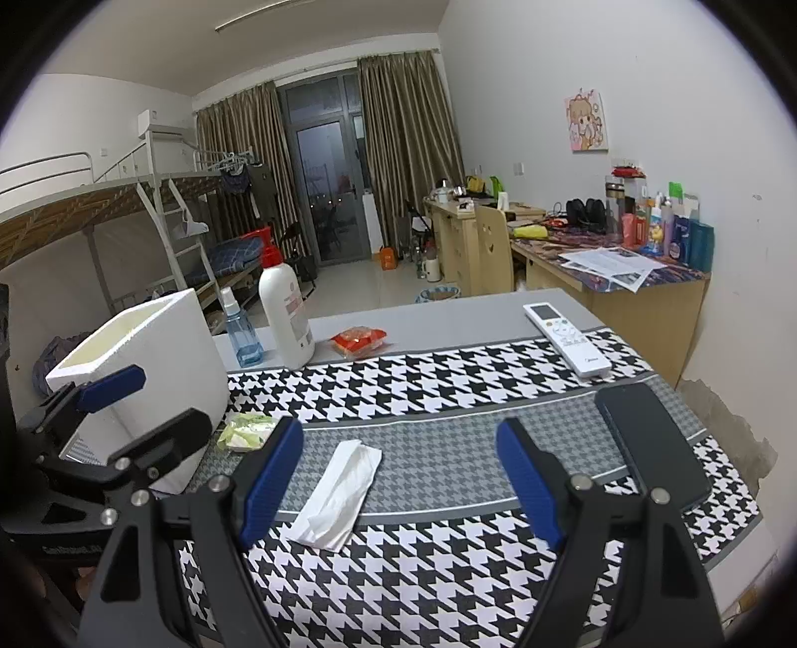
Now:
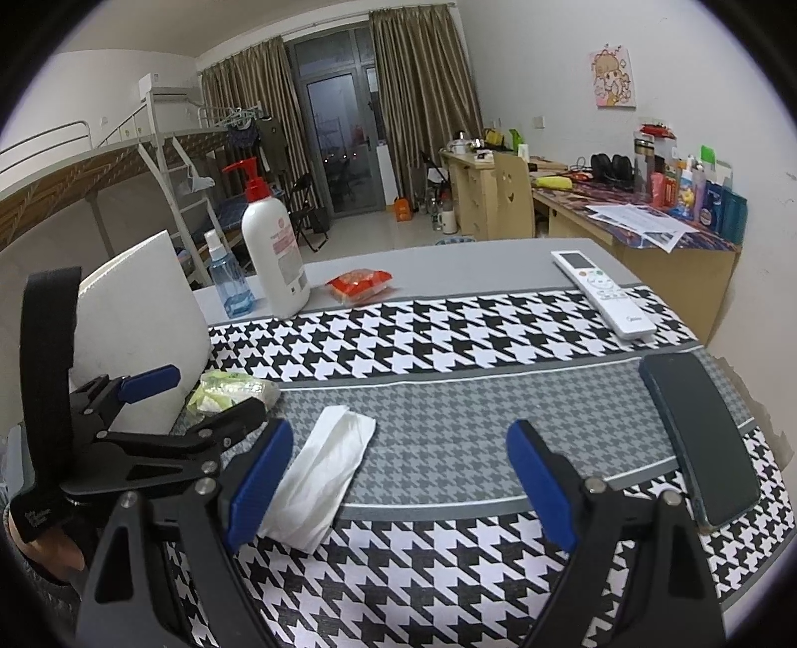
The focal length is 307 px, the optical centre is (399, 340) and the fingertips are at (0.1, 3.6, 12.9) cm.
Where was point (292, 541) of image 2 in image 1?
[321, 544]
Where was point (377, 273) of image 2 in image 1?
[374, 332]
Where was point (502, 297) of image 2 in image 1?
[480, 349]
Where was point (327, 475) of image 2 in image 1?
[347, 492]
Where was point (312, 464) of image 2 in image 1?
[335, 483]
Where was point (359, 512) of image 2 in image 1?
[373, 519]
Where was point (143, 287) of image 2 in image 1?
[176, 338]
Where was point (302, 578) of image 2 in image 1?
[330, 572]
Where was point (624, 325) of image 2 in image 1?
[582, 366]
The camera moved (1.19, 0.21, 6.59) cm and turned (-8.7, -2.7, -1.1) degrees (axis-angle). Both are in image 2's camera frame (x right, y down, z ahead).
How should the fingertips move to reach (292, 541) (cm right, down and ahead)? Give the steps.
Match in image 1: (321, 544)
Lens distortion: large, but it mostly cancels out here
With the camera's turn undone = (321, 544) rotated by (8.7, 2.7, 1.1) degrees = (339, 480)
Parallax in y = 480 - 541 = -61 px
Pixels from centre = 480 - 340 = 140 px
Depth = (focal length · move down - pixels from centre · move ahead) / parallax = (307 · 0.21 - 140 · 6.59) / (-61) = (64.47 - 922.6) / (-61) = -858.13 / (-61) = 14.1 cm
Right of the camera ≈ -6.2 cm
Down from the camera ≈ 11.6 cm
Offset = (right, down, depth) - fingertips = (-6.2, 11.6, 14.1) - (0.1, 3.6, 12.9) = (-6.3, 8.0, 1.2) cm
If I closed now, would that point be between the fingertips? no
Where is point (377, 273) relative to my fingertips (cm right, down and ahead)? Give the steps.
Match in image 1: (374, 332)
Lens distortion: small
With the camera's turn undone = (374, 332) rotated by (8.7, 2.7, 1.1) degrees = (389, 285)
Parallax in x = 389 - 377 = 12 px
Pixels from centre = 389 - 399 = -10 px
Depth = (focal length · move right - pixels from centre · move ahead) / parallax = (307 · 1.19 - (-10) · 6.59) / 12 = (365.33 - (-65.9)) / 12 = 431.23 / 12 = 35.9 cm
Right of the camera = (x - centre x) · depth / focal length = (377 - 399) · 35.9 / 307 = -2.6 cm
Down from the camera = (y - centre y) · depth / focal length = (273 - 340) · 35.9 / 307 = -7.8 cm
Offset = (right, down, depth) - fingertips = (-2.6, -7.8, 35.9) - (0.1, 3.6, 12.9) = (-2.7, -11.4, 23.0) cm
If I closed now, would that point be between the fingertips? no
